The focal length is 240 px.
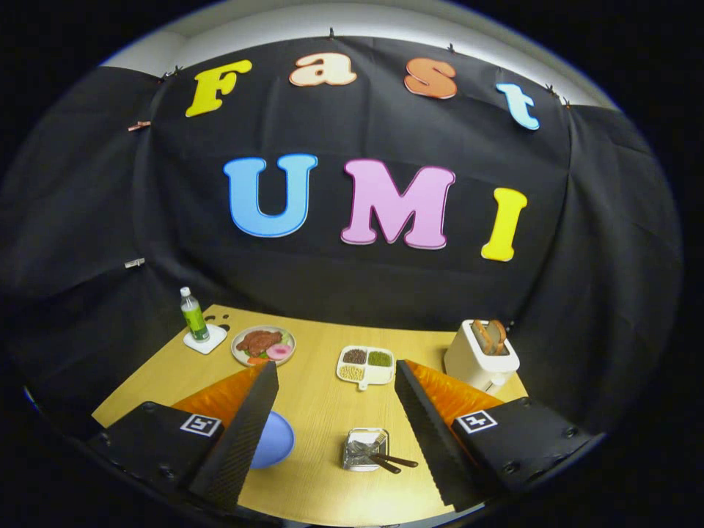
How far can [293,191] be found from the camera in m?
0.74

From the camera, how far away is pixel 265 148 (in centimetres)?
69.6

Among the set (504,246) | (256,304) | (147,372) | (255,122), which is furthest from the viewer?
(256,304)

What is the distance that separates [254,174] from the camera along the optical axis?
726 millimetres

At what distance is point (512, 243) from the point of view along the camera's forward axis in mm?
742

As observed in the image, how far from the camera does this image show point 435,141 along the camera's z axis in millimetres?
652

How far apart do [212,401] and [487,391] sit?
0.53 metres

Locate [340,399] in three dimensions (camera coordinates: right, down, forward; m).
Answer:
(-0.023, 0.379, 0.502)

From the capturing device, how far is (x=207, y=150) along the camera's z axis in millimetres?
701

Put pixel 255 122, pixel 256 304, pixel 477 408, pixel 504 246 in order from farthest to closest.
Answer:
1. pixel 256 304
2. pixel 504 246
3. pixel 255 122
4. pixel 477 408

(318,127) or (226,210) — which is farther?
(226,210)

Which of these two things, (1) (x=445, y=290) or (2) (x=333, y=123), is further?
(1) (x=445, y=290)

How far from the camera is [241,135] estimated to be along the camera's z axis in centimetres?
67.8

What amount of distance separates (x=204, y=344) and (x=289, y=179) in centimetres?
69.0

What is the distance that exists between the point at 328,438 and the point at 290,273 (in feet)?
2.09

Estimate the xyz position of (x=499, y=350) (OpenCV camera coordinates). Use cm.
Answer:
(33.3, 21.4, 43.0)

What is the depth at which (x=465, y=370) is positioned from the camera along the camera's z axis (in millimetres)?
458

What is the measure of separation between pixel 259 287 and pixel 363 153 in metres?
0.67

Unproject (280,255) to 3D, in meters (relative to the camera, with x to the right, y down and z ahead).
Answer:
(-0.254, -0.036, 0.831)

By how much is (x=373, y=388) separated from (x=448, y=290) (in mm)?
485

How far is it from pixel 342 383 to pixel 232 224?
28.32 inches

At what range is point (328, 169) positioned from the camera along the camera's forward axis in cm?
71.3

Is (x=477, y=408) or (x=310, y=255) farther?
(x=310, y=255)
